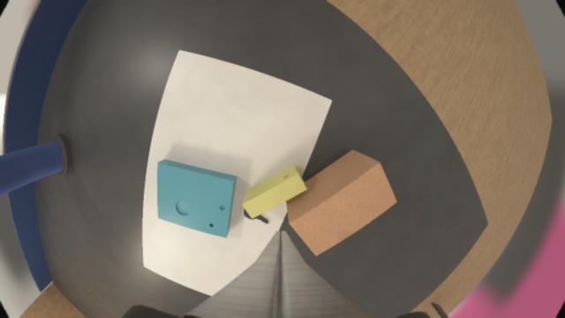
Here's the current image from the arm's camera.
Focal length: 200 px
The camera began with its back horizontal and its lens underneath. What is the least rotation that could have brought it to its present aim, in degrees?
12

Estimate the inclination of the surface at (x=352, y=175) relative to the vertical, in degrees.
1

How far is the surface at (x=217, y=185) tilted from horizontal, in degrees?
0

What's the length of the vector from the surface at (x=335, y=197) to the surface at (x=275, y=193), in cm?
7

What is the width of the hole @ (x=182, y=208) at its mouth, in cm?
2

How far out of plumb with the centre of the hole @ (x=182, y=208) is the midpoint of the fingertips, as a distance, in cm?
14

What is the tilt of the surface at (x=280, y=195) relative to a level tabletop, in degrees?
0

